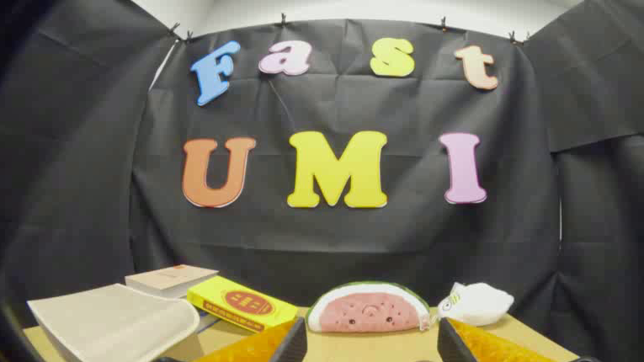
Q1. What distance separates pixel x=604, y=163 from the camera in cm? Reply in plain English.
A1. The camera is separated from pixel x=604, y=163 by 53.5 cm.

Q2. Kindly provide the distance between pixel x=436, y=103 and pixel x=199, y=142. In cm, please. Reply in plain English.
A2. Going straight from pixel x=436, y=103 to pixel x=199, y=142 covers 99.7 cm.

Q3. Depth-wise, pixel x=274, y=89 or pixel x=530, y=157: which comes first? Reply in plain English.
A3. Weighing pixel x=274, y=89 against pixel x=530, y=157 for camera distance, the nearer is pixel x=530, y=157.

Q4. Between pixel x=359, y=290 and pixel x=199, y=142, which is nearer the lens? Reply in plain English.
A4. Comparing pixel x=199, y=142 and pixel x=359, y=290, the smaller distance from the camera belongs to pixel x=359, y=290.

